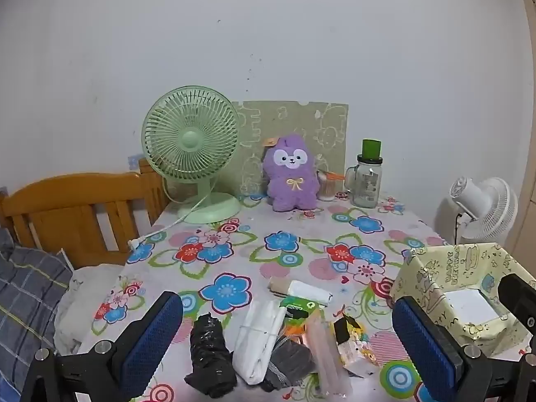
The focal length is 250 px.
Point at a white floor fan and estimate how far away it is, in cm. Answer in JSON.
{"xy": [489, 204], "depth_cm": 68.9}
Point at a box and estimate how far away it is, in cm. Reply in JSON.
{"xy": [444, 271], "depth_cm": 32.4}
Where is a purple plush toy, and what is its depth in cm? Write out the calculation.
Position in the image: (293, 187)
Edges: (268, 177), (314, 169)
Size in pixels = sqrt((314 - 268)**2 + (177 - 169)**2) = 47 px
True size ~ 12.5 cm
Distance from the camera = focal length * true size / size in pixels = 250 * 12.5 / 47 = 66.5 cm
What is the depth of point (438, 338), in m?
0.07
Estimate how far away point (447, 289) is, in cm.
33.9
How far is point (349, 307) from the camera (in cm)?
35.1
